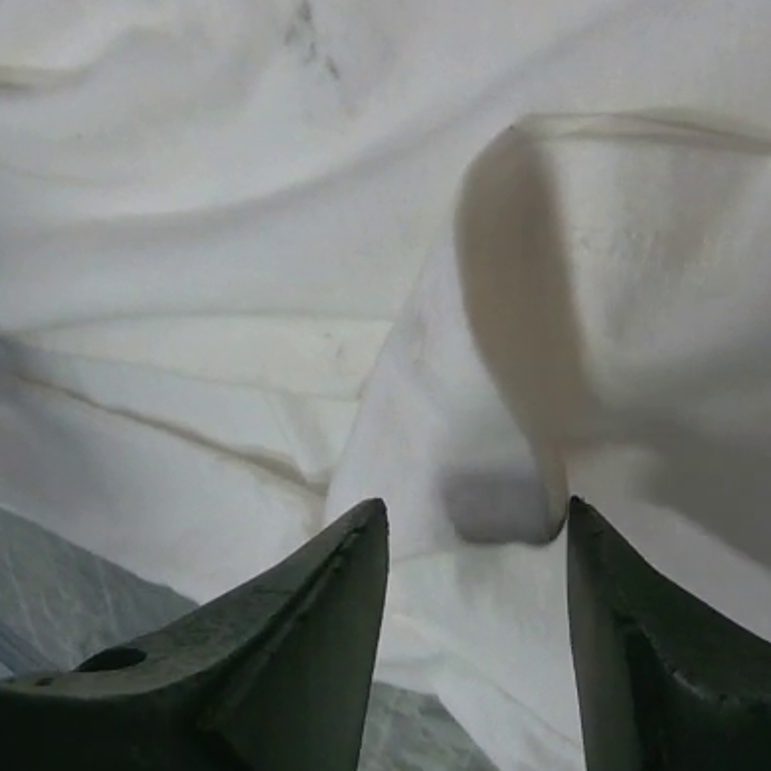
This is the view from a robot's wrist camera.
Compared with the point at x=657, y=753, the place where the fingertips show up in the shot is higher.
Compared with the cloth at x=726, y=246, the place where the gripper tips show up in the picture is lower.
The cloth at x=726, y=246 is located 0.07 meters from the end effector's fingertips.
